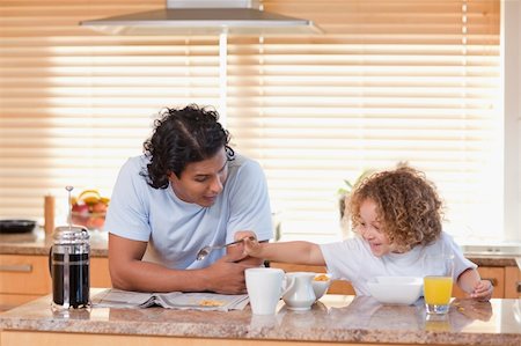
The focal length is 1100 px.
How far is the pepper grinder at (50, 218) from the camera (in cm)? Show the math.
Edge pixels: (49, 194), (49, 235)
Real span: about 17.4 cm
Span in pixels = 235 - 194 = 41 px
Distance = focal length * real span / span in pixels = 1100 * 17.4 / 41 = 466.8 cm
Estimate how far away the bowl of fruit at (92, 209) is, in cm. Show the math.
Edge pixels: (90, 189), (90, 229)
Real span: about 17.0 cm
Span in pixels = 229 - 189 = 40 px
Distance = focal length * real span / span in pixels = 1100 * 17.0 / 40 = 467.5 cm
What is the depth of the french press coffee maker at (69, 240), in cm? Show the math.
Edge pixels: (70, 186), (68, 308)
Real span: about 29.4 cm
Span in pixels = sqrt((70 - 68)^2 + (308 - 186)^2) = 122 px
Distance = focal length * real span / span in pixels = 1100 * 29.4 / 122 = 265.1 cm
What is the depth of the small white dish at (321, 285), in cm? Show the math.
Edge pixels: (318, 273), (318, 300)
Real span: about 6.6 cm
Span in pixels = 300 - 273 = 27 px
Distance = focal length * real span / span in pixels = 1100 * 6.6 / 27 = 268.9 cm
